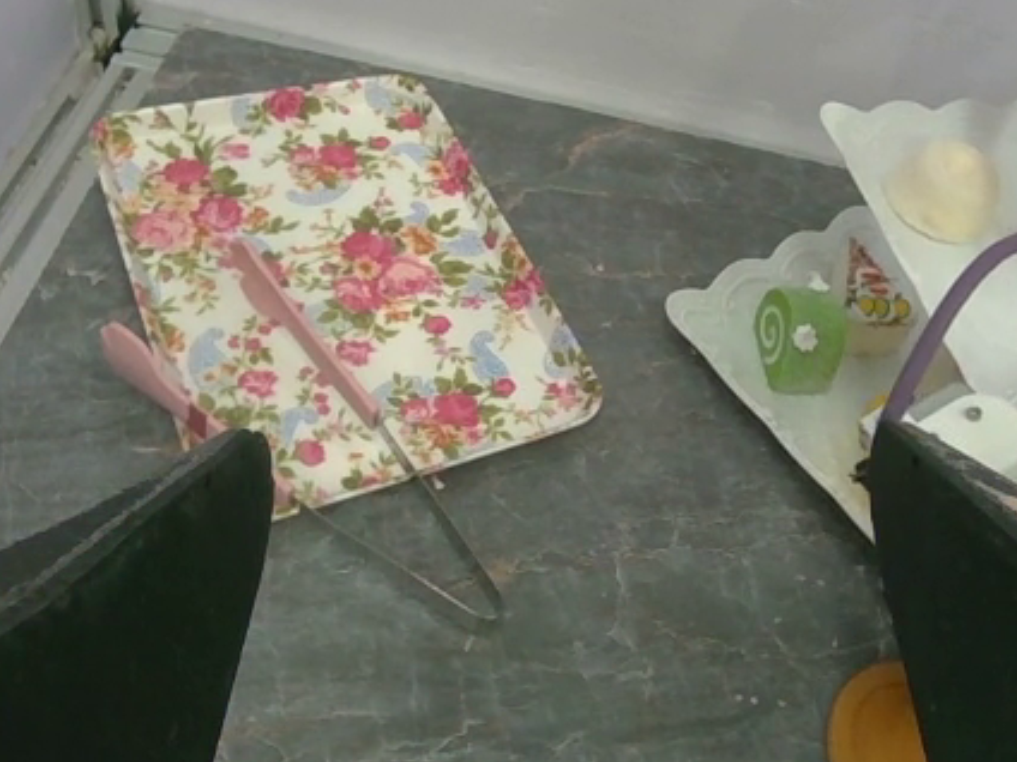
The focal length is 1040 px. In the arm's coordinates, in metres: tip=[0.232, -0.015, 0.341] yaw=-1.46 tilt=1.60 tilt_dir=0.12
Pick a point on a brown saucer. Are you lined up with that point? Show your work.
Brown saucer: pixel (871, 732)
Where the gripper would land if it went straight down: below the image
Gap right in the image ≈ 0.210 m
Gap up in the image ≈ 0.090 m
Image right, in the arm's axes = (cos(yaw), sin(yaw)) = (cos(-1.46), sin(-1.46)) = (0.111, -0.994)
Image up, in the arm's axes = (-sin(yaw), cos(yaw)) = (0.994, 0.111)
Move = gap right × image right + gap up × image up = 0.210 × (0.111, -0.994) + 0.090 × (0.994, 0.111) = (0.113, -0.199) m
Goal = tip + move = (0.232, -0.015) + (0.113, -0.199) = (0.345, -0.214) m
Distance to move = √(0.113² + (-0.199)²) = 0.229 m
Lined up (within 0.02 m)? 0.229 ≥ 0.02, so no
